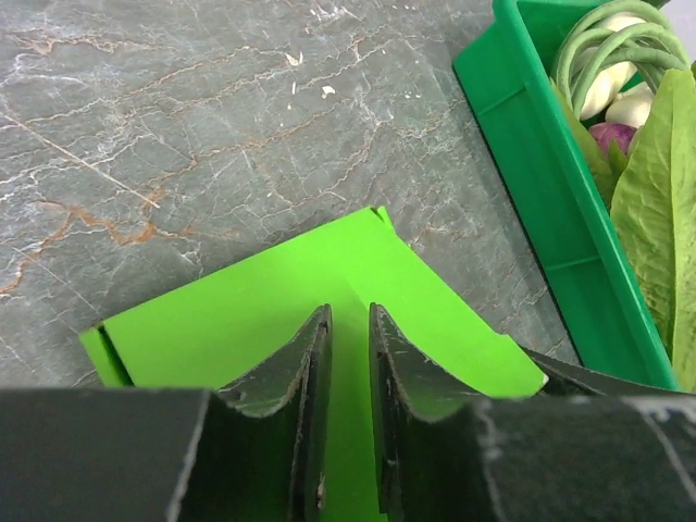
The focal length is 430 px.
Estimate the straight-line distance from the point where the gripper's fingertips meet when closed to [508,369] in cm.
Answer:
6.4

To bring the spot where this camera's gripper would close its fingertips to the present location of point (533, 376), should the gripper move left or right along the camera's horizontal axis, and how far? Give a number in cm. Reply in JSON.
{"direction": "right", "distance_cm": 7.0}

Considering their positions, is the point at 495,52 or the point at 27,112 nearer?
the point at 27,112

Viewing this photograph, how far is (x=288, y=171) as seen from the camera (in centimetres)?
21.8

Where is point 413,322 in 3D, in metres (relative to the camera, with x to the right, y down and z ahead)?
(0.022, 0.023, 0.163)

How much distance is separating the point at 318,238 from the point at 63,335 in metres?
0.099

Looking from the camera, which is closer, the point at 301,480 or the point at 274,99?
the point at 301,480

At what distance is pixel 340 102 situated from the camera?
0.250 meters

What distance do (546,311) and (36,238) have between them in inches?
12.23

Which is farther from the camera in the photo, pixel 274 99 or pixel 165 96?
pixel 274 99

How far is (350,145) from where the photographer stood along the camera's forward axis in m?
0.246

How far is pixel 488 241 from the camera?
0.298 m

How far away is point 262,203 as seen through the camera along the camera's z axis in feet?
0.675

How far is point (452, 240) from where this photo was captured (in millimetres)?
277

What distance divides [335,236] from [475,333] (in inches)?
2.72

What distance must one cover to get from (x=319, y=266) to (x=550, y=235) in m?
0.208

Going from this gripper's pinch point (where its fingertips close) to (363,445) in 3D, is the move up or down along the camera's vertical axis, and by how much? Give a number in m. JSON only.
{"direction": "down", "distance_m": 0.038}

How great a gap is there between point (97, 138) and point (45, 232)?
0.142 ft

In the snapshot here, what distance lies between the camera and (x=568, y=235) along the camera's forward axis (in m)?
0.294

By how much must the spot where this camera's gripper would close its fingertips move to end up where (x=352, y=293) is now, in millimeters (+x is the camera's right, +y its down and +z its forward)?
(2, -7, 15)

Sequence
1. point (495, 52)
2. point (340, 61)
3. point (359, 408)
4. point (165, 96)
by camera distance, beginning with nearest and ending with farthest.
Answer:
point (359, 408) < point (165, 96) < point (340, 61) < point (495, 52)

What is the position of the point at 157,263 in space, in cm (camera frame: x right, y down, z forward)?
(-8.0, 0.1, 17.3)

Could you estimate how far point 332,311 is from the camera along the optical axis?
0.158 m

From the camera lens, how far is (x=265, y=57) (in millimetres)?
227

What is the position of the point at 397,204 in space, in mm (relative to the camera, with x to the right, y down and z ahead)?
(26, -34, 256)

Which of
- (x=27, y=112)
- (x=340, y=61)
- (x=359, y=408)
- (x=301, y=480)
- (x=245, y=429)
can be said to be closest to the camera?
(x=245, y=429)

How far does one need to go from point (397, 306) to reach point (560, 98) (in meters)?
0.228
